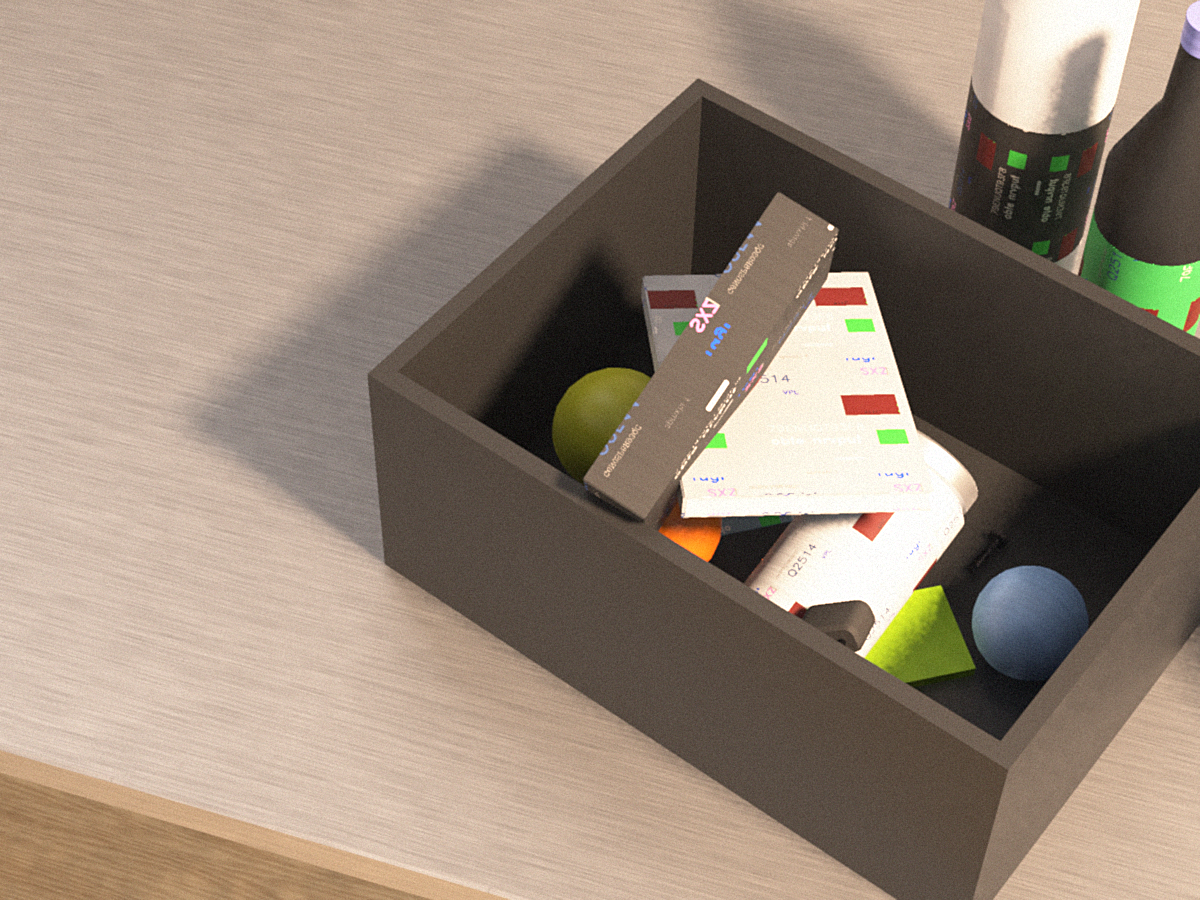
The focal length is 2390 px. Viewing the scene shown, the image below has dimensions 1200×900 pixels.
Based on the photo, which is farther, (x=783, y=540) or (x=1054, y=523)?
(x=1054, y=523)

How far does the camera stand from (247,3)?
172.9 cm

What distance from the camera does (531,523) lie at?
49.93 inches

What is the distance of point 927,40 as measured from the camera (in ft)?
5.621

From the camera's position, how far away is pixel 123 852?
2.123m

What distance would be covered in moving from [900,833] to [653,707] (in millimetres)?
160

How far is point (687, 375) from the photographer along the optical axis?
1.219 meters

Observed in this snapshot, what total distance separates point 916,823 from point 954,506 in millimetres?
198

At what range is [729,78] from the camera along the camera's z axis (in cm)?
168.5

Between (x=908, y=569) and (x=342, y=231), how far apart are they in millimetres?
481

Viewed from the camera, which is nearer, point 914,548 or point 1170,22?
point 914,548

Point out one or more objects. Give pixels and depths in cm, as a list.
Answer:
- book (804, 413): 129.2 cm
- box (715, 361): 122.1 cm

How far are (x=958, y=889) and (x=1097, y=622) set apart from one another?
0.523 ft

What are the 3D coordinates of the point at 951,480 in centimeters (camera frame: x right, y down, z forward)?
(19.5, 1.7, 132.6)

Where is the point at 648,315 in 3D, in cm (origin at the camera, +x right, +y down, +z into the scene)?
(2.8, -7.6, 135.9)

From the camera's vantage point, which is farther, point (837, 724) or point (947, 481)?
point (947, 481)

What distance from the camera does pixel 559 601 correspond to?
1303 mm

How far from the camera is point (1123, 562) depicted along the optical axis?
1415mm
